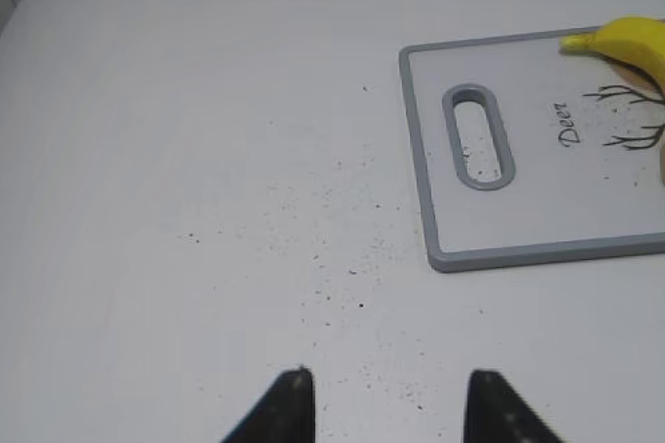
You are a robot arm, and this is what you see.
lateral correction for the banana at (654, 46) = right
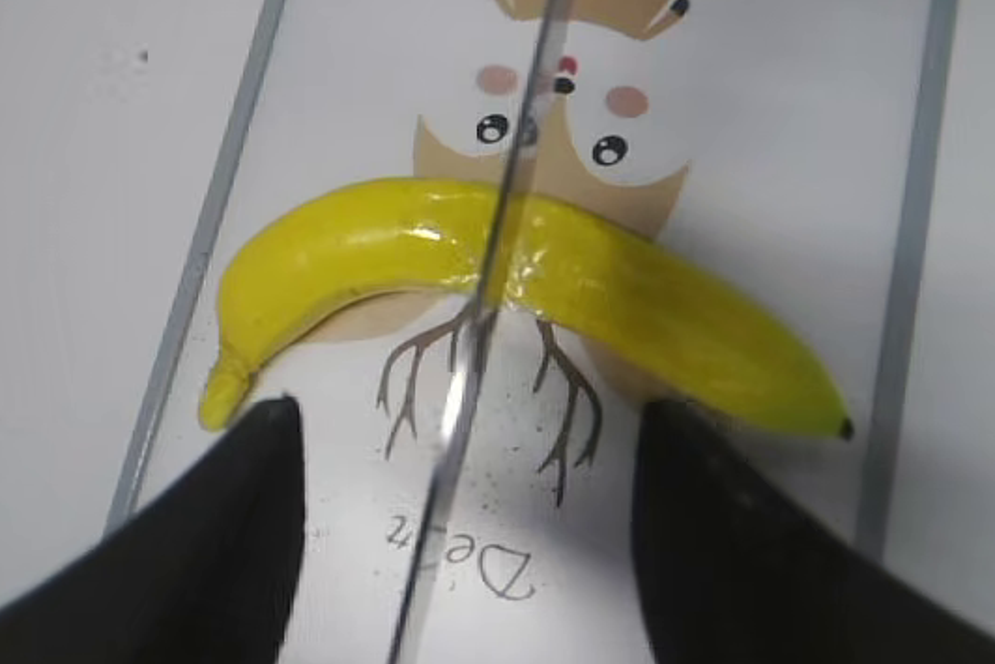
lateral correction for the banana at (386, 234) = left
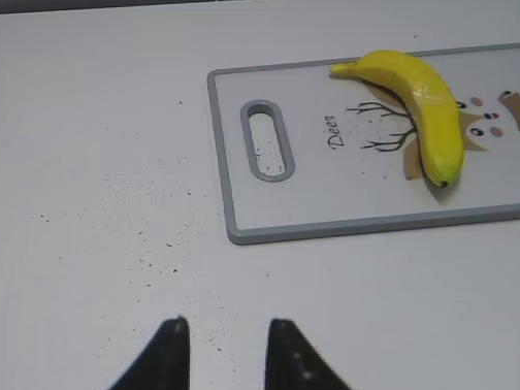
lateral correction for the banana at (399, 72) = right
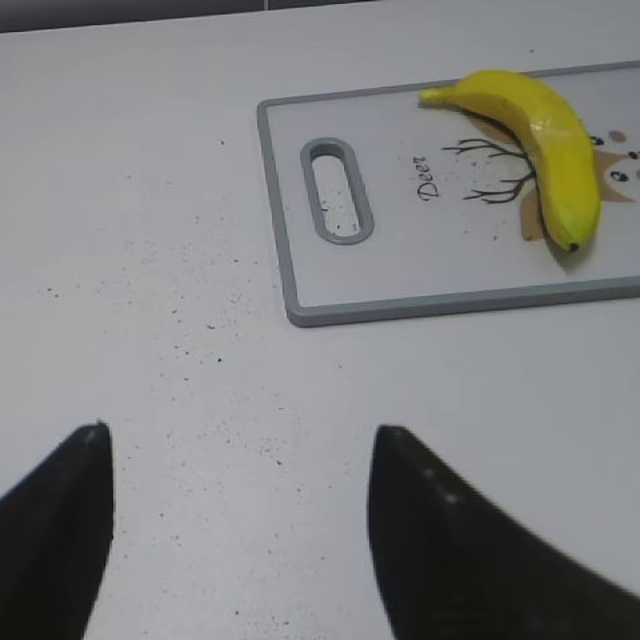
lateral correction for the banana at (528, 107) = right
